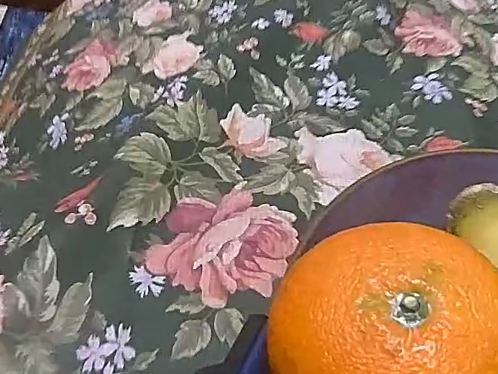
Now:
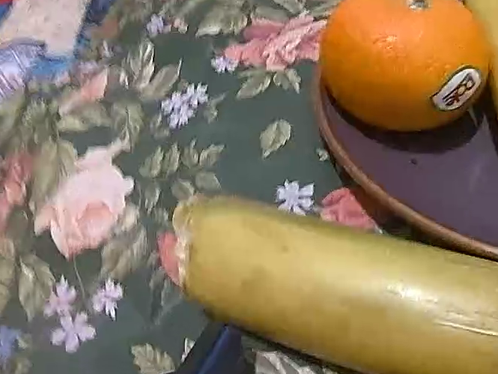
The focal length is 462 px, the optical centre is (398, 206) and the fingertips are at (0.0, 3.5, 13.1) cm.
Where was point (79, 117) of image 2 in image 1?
out of view
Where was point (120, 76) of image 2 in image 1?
[18, 299]
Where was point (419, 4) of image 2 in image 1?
[425, 303]
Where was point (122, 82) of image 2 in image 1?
[22, 308]
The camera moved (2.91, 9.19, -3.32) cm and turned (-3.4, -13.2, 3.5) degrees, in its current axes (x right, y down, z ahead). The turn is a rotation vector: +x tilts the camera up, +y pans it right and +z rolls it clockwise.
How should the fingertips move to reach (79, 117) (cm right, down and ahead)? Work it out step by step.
Match in image 1: out of view, so can't triangulate
Estimated depth ≈ 16.4 cm
Right of the camera ≈ -14.0 cm
Down from the camera ≈ -3.9 cm
Offset = (right, down, depth) - fingertips = (-14.0, -3.9, 16.4) - (0.0, 3.5, 13.1) = (-14.0, -7.4, 3.3) cm
Between the fingers? no
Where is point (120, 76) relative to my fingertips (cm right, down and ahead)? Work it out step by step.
Match in image 1: (18, 299)
Lens distortion: too large to triangulate
Estimated depth ≈ 18.1 cm
Right of the camera ≈ -13.0 cm
Down from the camera ≈ -6.0 cm
Offset = (right, down, depth) - fingertips = (-13.0, -6.0, 18.1) - (0.0, 3.5, 13.1) = (-13.0, -9.5, 5.0) cm
Between the fingers? no
